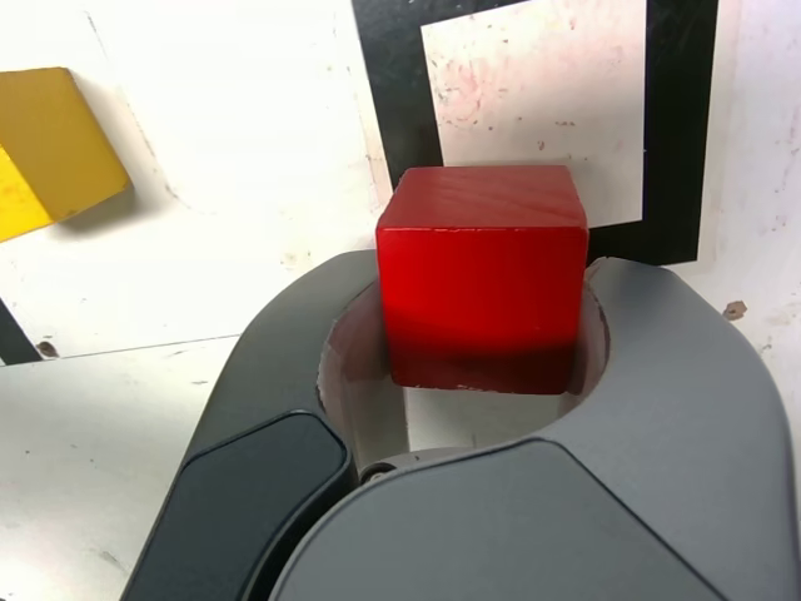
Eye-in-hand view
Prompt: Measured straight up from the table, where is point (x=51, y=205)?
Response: 3.7 centimetres.

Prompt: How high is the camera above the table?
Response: 16.0 centimetres.

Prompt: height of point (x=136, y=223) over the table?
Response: 0.0 centimetres.

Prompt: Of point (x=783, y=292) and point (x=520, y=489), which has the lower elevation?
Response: Point (x=783, y=292).

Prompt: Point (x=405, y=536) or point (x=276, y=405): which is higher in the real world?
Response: Point (x=405, y=536).

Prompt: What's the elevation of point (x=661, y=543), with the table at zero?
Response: 12.6 centimetres.

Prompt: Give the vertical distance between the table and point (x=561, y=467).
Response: 11.7 centimetres.

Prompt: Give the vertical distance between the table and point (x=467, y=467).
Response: 11.7 centimetres.

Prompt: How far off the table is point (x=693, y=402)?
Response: 10.6 centimetres.

